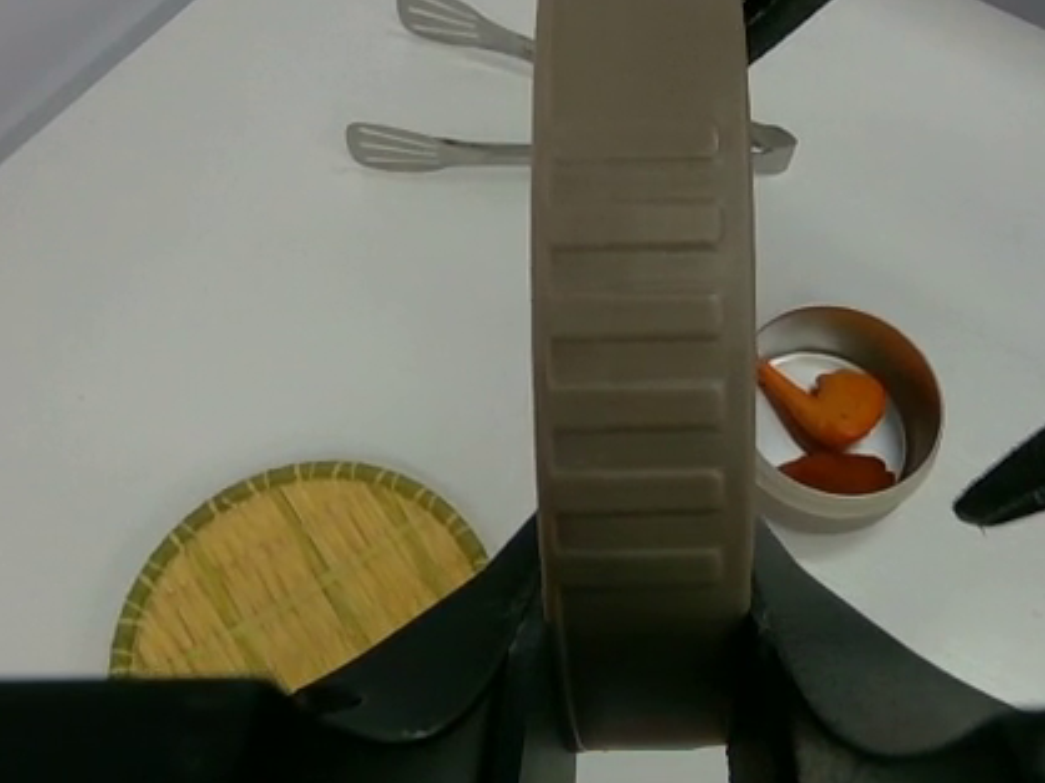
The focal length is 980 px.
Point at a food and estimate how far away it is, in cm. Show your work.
Pixel: (844, 407)
Edges: (775, 404), (882, 414)
Span in the image = sqrt((882 - 775)^2 + (414 - 404)^2) = 107 px
Physical span: about 5.7 cm
Distance = focal length * physical span / span in the image = 980 * 5.7 / 107 = 52.2 cm
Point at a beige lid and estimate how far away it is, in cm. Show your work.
Pixel: (639, 108)
Edges: (535, 324), (755, 319)
Span in the image = sqrt((755 - 535)^2 + (324 - 319)^2) = 220 px
Physical span: about 2.0 cm
Distance = focal length * physical span / span in the image = 980 * 2.0 / 220 = 8.9 cm
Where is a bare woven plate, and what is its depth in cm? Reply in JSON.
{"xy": [308, 562], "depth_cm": 47.7}
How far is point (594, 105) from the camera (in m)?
0.089
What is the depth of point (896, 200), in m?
0.617
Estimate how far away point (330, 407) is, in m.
0.525
